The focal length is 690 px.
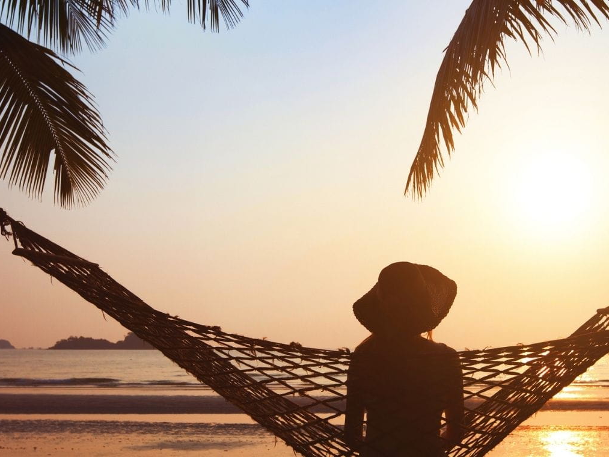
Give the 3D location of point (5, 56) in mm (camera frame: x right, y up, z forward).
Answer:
(-1447, 832, 3398)

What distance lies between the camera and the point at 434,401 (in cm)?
191

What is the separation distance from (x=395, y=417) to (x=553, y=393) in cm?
69

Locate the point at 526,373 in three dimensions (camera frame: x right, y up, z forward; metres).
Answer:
(0.71, -0.46, 2.18)

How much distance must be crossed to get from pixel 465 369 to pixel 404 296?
1.10 ft

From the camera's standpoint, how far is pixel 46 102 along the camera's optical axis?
3.54 meters

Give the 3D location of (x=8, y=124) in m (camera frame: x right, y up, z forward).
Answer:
(-1.49, 0.52, 3.51)

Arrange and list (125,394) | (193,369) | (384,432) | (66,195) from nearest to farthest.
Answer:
(384,432)
(193,369)
(66,195)
(125,394)

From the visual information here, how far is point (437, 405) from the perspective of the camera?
1920 mm

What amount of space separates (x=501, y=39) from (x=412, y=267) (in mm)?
1459

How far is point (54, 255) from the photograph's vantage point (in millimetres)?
2188

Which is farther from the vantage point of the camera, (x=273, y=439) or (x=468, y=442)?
(x=273, y=439)

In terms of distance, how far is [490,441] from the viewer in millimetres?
2186

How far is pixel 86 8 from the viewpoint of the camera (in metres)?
3.31

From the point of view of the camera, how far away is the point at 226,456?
6.54 m

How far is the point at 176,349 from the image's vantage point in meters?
2.27

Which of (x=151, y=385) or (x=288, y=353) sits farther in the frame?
(x=151, y=385)

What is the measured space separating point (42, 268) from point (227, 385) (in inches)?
28.0

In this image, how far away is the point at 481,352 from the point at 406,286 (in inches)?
13.7

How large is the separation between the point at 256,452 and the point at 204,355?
479 centimetres

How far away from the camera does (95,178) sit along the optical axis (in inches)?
152

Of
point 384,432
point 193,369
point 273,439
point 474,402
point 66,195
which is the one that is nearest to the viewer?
point 384,432
